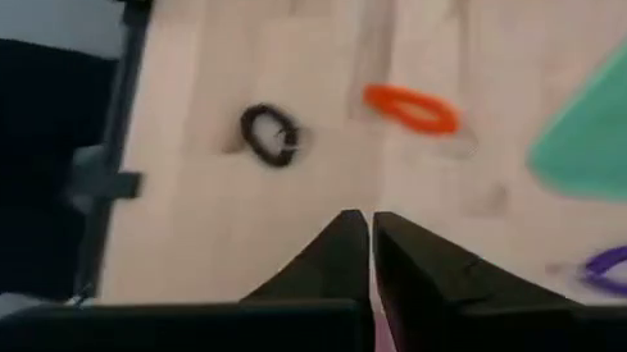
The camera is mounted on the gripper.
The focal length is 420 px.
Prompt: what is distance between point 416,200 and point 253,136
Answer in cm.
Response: 12.4

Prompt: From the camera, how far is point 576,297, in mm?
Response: 246

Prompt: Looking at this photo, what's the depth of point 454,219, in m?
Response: 0.274

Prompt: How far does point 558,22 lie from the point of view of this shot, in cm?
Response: 27.7

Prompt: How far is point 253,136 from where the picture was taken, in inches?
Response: 12.5

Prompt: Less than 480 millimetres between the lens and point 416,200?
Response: Yep

